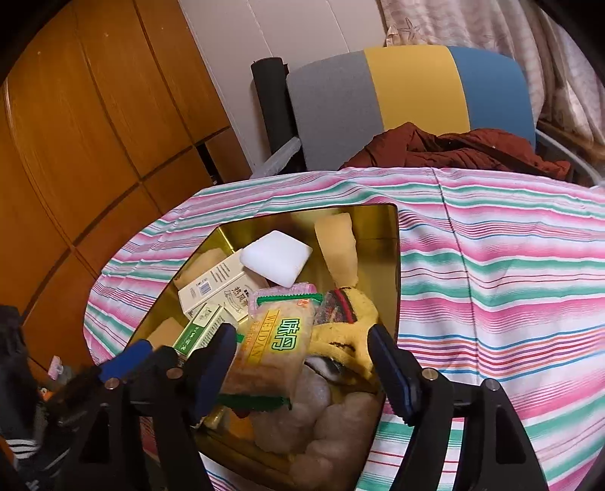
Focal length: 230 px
- estimated depth of the yellow cracker packet near 280,340: 0.15 m
- estimated depth of the spot at 173,329: 0.23 m
- estimated depth of the spot at 351,202: 0.36 m
- estimated depth of the spot at 109,210: 0.60 m
- estimated depth of the spot at 325,421: 0.12 m
- estimated depth of the spot at 386,215: 0.25 m
- viewer distance to the spot at 166,317: 0.26 m
- estimated depth of the spot at 209,121: 1.04 m
